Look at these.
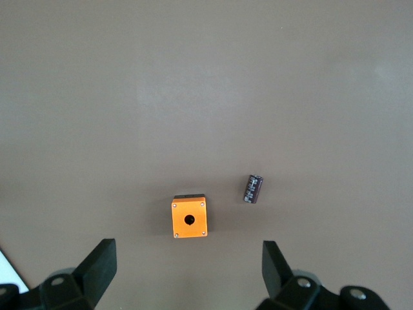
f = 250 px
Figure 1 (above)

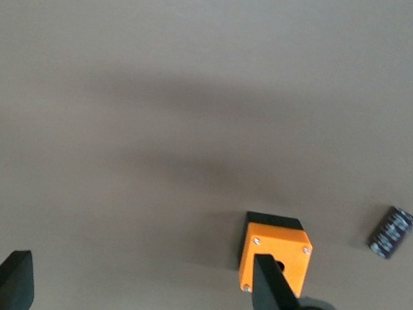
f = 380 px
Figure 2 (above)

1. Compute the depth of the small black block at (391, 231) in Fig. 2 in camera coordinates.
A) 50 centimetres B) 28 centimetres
A
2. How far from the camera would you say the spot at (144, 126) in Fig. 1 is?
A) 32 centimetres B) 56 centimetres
B
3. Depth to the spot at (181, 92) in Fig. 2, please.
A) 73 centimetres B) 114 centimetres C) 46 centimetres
C
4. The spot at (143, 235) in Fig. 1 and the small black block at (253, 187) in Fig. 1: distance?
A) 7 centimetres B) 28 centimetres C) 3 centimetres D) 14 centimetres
B
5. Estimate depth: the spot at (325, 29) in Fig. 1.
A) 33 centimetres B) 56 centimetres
B
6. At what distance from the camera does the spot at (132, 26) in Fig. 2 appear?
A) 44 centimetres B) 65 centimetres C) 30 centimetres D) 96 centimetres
A
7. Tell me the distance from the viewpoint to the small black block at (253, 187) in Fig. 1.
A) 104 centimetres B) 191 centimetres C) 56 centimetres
C
